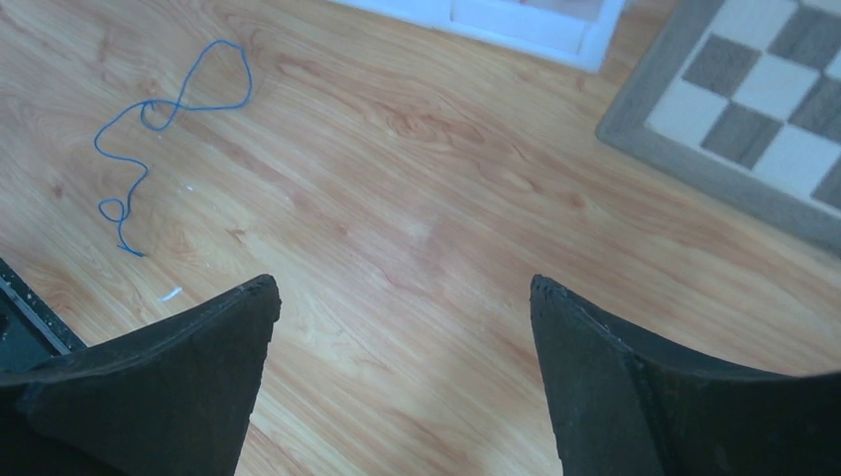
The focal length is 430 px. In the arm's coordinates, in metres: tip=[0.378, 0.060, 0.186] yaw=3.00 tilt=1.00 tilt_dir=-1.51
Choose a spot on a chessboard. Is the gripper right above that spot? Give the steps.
Chessboard: pixel (746, 106)
Going straight down, the gripper lands at: (481, 280)
Error right in the image ≈ 0.161 m
Error up in the image ≈ 0.099 m
Image right, in the arm's axes = (cos(yaw), sin(yaw)) = (cos(3.00), sin(3.00)) = (-0.990, 0.141)
Image up, in the arm's axes = (-sin(yaw), cos(yaw)) = (-0.141, -0.990)
Move = error right × image right + error up × image up = 0.161 × (-0.990, 0.141) + 0.099 × (-0.141, -0.990) = (-0.173, -0.075) m
Target = tip + move = (0.378, 0.060) + (-0.173, -0.075) = (0.205, -0.015) m
Distance to move = √((-0.173)² + (-0.075)²) = 0.189 m
Lined up (within 0.02 m)? 0.189 ≥ 0.02, so no
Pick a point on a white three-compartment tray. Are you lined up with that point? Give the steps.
White three-compartment tray: pixel (558, 30)
Going straight down, the gripper lands at: (481, 280)
Error right in the image ≈ 0.061 m
Error up in the image ≈ 0.155 m
Image right, in the arm's axes = (cos(yaw), sin(yaw)) = (cos(3.00), sin(3.00)) = (-0.990, 0.141)
Image up, in the arm's axes = (-sin(yaw), cos(yaw)) = (-0.141, -0.990)
Move = error right × image right + error up × image up = 0.061 × (-0.990, 0.141) + 0.155 × (-0.141, -0.990) = (-0.082, -0.145) m
Target = tip + move = (0.378, 0.060) + (-0.082, -0.145) = (0.296, -0.085) m
Distance to move = √((-0.082)² + (-0.145)²) = 0.167 m
Lined up (within 0.02 m)? 0.167 ≥ 0.02, so no
